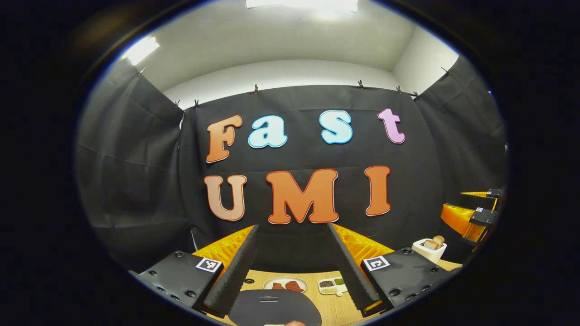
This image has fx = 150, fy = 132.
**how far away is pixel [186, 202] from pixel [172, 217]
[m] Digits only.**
0.177

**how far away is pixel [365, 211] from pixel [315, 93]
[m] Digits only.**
0.824

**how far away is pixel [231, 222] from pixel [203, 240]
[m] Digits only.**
0.390

